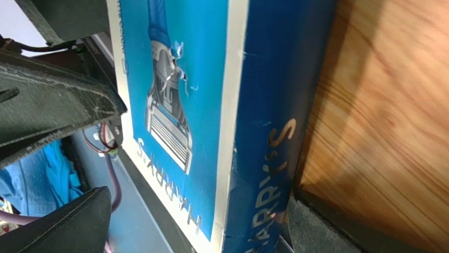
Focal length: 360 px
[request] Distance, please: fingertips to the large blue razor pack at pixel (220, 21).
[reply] 2.9in
